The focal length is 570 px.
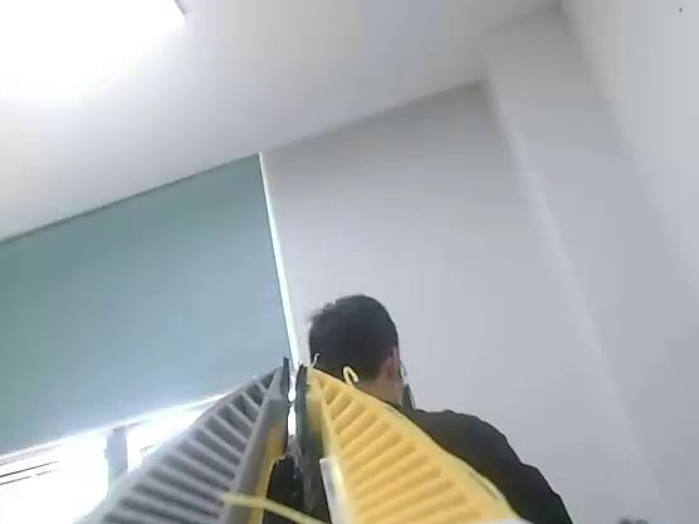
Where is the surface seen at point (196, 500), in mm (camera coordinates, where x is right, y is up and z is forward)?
(-23, -36, 86)

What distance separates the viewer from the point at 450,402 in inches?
69.58

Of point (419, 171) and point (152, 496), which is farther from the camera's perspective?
point (419, 171)

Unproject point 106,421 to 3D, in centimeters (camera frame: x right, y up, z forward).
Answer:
(-96.9, -63.7, 227.8)

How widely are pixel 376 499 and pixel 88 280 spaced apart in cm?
266.5

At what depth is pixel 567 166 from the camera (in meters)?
1.73

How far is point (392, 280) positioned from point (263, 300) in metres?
0.54

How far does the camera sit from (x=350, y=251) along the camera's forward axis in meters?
2.01

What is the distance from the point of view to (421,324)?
186.0 centimetres

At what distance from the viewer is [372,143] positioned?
6.870 feet

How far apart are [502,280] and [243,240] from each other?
1030 millimetres

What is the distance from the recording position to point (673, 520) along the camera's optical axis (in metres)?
1.43

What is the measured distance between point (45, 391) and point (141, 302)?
0.57 metres

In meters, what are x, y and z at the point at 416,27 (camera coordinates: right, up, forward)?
(0.205, 0.718, 1.761)

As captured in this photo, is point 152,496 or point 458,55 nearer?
point 152,496

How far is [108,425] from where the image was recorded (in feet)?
7.42

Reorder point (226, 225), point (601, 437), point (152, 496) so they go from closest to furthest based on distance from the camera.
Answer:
point (152, 496) → point (601, 437) → point (226, 225)

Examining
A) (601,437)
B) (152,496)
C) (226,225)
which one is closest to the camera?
(152,496)

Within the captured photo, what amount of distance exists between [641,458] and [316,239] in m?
1.22

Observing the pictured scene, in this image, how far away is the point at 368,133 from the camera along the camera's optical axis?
6.928 feet

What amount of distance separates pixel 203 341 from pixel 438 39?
54.54 inches

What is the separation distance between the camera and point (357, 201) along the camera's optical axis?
2.05m
